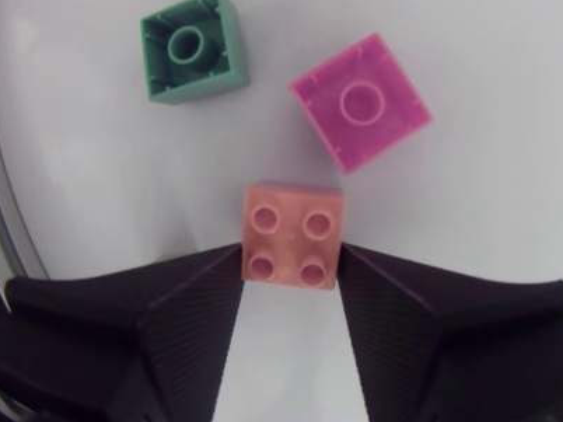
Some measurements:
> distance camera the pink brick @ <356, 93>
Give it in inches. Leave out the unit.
3.7
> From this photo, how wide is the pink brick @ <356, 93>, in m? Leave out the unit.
0.031
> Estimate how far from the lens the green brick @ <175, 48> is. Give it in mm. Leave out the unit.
97
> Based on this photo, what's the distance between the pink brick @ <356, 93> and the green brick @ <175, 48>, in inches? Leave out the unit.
2.4
